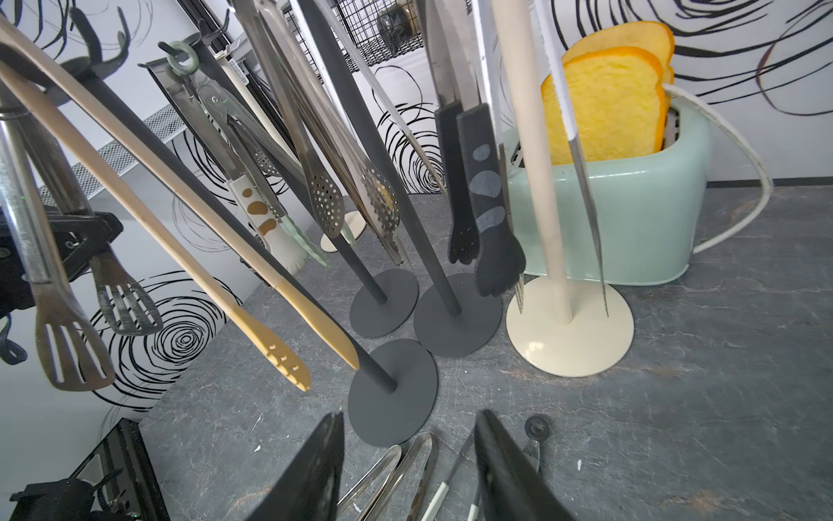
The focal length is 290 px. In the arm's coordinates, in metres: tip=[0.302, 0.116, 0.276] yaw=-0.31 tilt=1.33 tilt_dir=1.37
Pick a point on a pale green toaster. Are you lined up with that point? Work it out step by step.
Pale green toaster: pixel (631, 225)
Going straight down, the gripper lands: below the picture
Gap right in the picture ≈ 0.174 m
Gap up in the picture ≈ 0.206 m
Picture right, in the arm's axes = (cos(yaw), sin(yaw)) = (cos(-0.31), sin(-0.31)) = (0.952, -0.305)
Picture up, in the arm's axes = (-sin(yaw), cos(yaw)) = (0.305, 0.952)
Move = gap right * picture right + gap up * picture up = 0.174 * (0.952, -0.305) + 0.206 * (0.305, 0.952) = (0.228, 0.143) m
New position = tip + move = (0.302, 0.116) + (0.228, 0.143) = (0.530, 0.259) m
Distance to move = sqrt(0.228^2 + 0.143^2) = 0.269 m
Lined up (within 0.02 m)? 0.269 >= 0.02, so no
